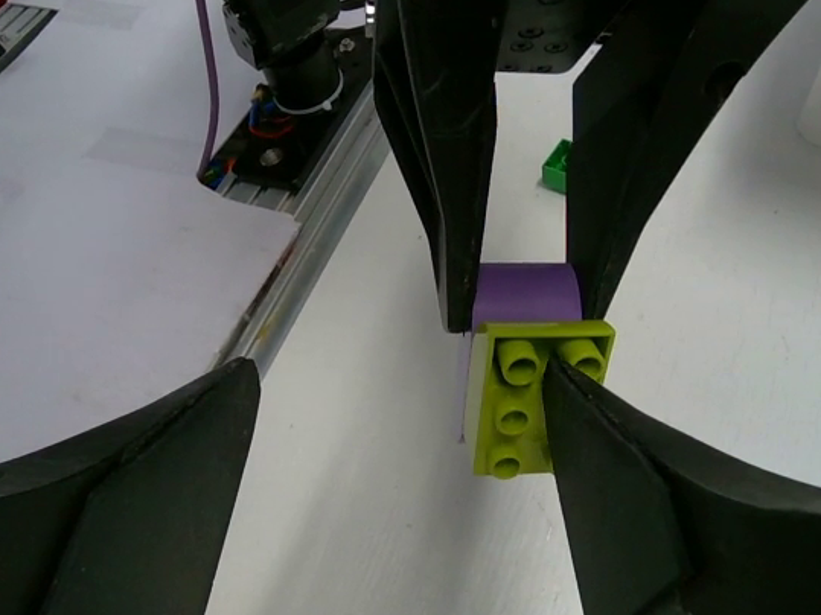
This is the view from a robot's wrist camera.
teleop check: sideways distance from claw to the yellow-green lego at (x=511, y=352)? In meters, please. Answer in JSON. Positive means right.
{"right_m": 0.027}
